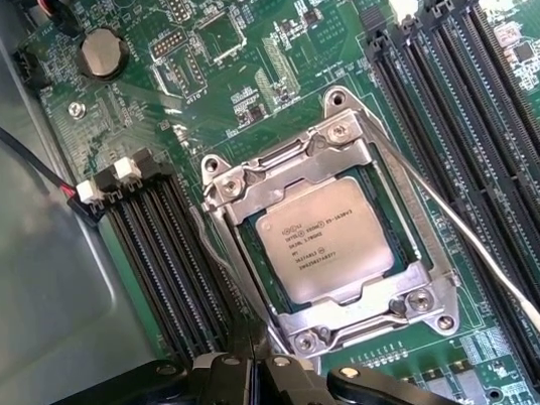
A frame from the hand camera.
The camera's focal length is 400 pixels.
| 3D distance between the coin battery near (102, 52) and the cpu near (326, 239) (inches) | 4.9 |
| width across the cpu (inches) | 1.7 |
